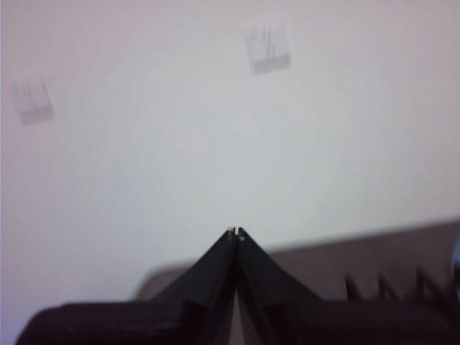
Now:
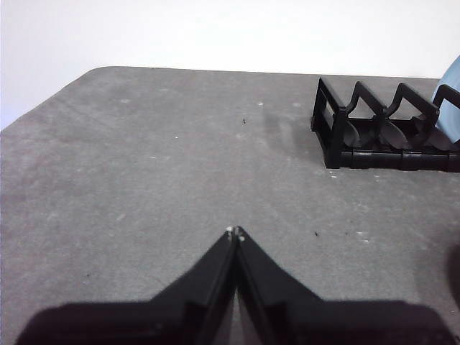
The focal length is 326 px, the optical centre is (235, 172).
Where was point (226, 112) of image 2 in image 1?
hidden
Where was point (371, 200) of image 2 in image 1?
out of view
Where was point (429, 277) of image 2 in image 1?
out of view
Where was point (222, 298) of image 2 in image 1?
on the gripper
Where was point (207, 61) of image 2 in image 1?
hidden
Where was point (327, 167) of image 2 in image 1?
out of view
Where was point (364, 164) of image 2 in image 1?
out of view
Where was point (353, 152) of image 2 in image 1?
out of view
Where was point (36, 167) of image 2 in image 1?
out of view
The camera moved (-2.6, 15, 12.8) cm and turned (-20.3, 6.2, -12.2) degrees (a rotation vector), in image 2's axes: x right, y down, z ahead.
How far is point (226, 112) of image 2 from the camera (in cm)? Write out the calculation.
Match in image 1: hidden, so can't triangulate
Depth by eye: about 53.9 cm
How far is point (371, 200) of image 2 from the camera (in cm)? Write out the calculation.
Match in image 1: out of view, so can't triangulate
Depth by eye: about 34.7 cm
